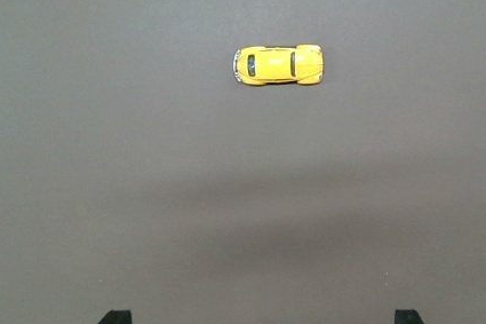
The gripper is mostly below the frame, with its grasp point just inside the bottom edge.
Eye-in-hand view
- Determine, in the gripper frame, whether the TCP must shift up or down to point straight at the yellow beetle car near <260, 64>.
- up
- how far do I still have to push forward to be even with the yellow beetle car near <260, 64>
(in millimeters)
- about 378 millimeters
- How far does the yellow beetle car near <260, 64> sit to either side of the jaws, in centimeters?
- left by 2.9 centimeters
